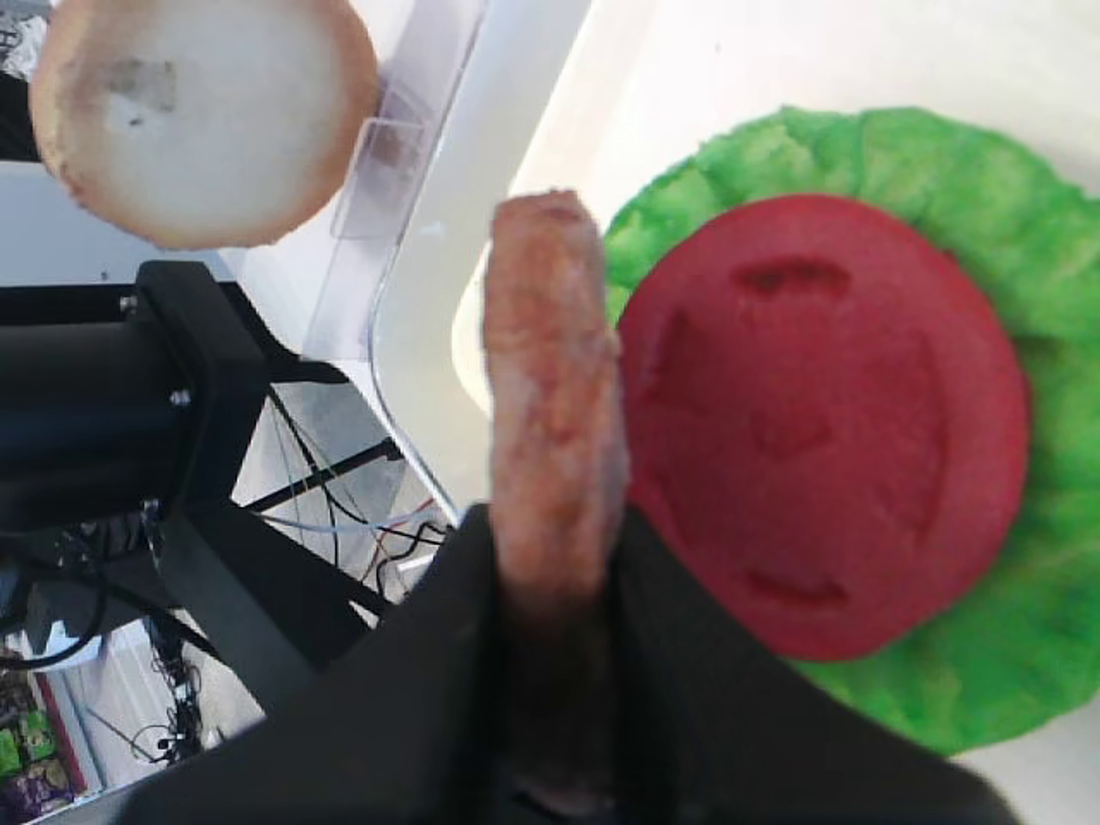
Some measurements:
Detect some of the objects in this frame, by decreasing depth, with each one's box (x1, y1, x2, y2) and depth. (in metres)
1. clear plastic holder: [302, 0, 490, 361], 0.262 m
2. white plastic tray: [452, 0, 1100, 825], 0.204 m
3. red tomato slice: [620, 196, 1028, 660], 0.147 m
4. green lettuce leaf: [607, 108, 1100, 753], 0.134 m

